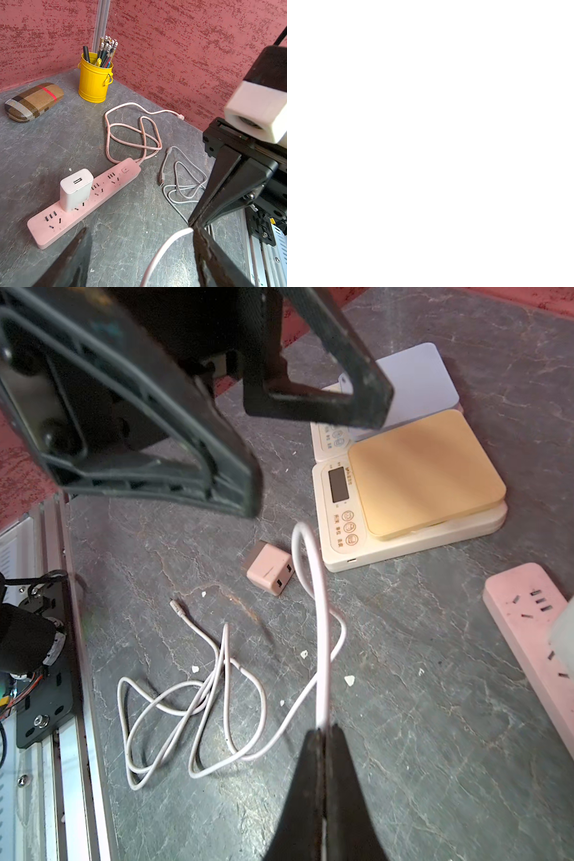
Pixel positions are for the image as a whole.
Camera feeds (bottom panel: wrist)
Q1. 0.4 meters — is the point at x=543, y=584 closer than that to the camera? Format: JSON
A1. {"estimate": true}

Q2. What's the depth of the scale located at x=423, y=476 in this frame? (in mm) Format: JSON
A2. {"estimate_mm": 300}

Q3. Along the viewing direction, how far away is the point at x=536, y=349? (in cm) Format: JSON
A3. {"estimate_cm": 36.8}

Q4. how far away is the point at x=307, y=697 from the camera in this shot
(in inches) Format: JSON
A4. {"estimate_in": 11.1}

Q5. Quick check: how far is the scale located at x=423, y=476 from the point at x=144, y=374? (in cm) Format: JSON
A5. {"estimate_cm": 28.4}

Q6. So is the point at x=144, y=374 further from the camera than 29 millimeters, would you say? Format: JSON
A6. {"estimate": true}

